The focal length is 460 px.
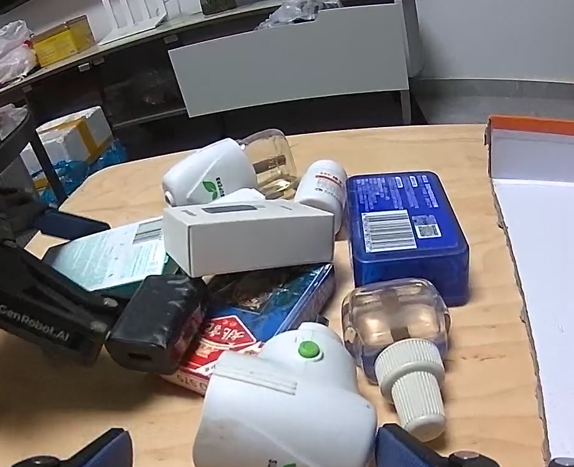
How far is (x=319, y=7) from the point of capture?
3.604ft

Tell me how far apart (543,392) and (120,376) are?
20.4cm

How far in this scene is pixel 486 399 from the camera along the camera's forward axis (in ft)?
0.566

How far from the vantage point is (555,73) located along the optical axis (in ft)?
4.714

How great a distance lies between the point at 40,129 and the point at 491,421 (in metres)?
1.478

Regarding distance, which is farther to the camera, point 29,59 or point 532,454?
point 29,59

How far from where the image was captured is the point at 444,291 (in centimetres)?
21.6

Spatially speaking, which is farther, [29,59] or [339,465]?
[29,59]

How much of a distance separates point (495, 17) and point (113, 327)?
164.7 centimetres

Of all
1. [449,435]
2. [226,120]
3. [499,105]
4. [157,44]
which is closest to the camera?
[449,435]

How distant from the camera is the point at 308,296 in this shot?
220mm

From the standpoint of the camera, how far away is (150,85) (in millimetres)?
1404

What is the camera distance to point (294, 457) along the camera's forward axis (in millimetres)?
132

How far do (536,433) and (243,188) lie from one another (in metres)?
0.226

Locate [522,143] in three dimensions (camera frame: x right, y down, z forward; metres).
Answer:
(0.164, -0.070, 0.294)

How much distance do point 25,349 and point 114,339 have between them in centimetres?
11.6

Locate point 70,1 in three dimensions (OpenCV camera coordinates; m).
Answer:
(-0.784, -0.932, 1.480)

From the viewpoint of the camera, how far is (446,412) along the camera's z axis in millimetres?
171

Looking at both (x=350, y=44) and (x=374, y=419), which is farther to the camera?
(x=350, y=44)

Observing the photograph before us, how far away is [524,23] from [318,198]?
1.553 m

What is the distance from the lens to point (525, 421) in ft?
0.526

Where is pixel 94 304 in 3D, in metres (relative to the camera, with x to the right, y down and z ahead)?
(-0.088, 0.030, 0.198)

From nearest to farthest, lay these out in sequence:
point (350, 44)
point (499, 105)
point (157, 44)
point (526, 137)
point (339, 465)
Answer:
point (339, 465), point (526, 137), point (350, 44), point (157, 44), point (499, 105)
